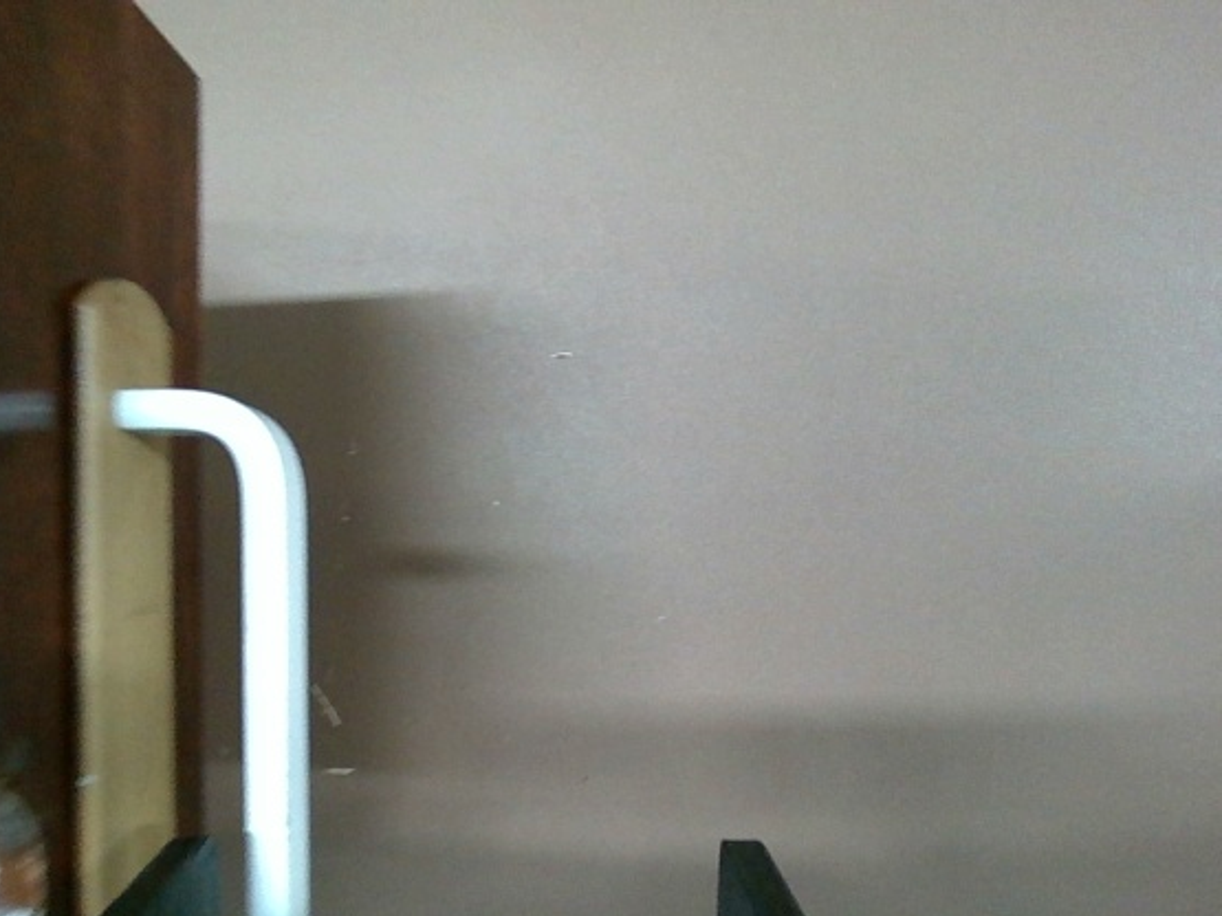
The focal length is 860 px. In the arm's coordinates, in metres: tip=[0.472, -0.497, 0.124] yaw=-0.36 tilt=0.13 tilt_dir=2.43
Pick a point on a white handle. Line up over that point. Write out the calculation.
White handle: at (256, 441)
Where the gripper would land: (541, 700)
Offset right in the picture ≈ -0.033 m
Offset up in the picture ≈ 0.080 m
Picture right, in the arm's axes = (cos(yaw), sin(yaw)) = (cos(-0.36), sin(-0.36)) = (0.936, -0.352)
Picture up, in the arm's axes = (-sin(yaw), cos(yaw)) = (0.352, 0.936)
Move = offset right * picture right + offset up * picture up = -0.033 * (0.936, -0.352) + 0.080 * (0.352, 0.936) = (-0.003, 0.086) m
Goal = tip + move = (0.472, -0.497) + (-0.003, 0.086) = (0.469, -0.411) m
Length of the move = sqrt((-0.003)^2 + 0.086^2) = 0.086 m
Lined up to begin with (within 0.02 m)? 0.086 >= 0.02, so no
